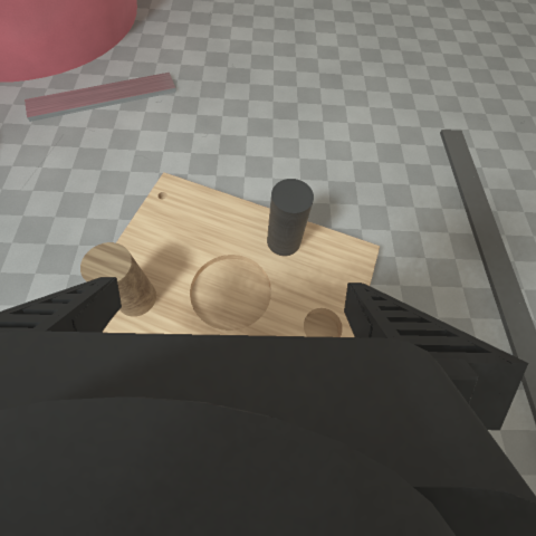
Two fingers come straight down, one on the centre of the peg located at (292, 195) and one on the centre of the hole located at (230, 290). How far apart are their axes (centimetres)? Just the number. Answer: 4.6
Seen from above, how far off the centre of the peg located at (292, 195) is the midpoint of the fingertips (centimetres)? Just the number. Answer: 6.9
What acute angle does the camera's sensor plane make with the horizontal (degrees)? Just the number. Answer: 25
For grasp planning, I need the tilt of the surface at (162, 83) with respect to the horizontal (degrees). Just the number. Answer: 0
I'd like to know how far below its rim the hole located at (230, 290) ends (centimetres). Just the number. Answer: 0.6
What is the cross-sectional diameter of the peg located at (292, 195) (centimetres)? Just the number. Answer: 2.1
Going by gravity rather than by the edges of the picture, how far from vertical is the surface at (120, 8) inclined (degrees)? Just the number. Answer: 13
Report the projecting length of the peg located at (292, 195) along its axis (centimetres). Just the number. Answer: 4.6
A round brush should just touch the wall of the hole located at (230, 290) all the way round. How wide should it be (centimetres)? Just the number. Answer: 4.7
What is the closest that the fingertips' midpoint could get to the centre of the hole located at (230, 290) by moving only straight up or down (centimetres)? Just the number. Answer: 3.0
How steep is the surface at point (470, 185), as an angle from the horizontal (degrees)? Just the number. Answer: 0
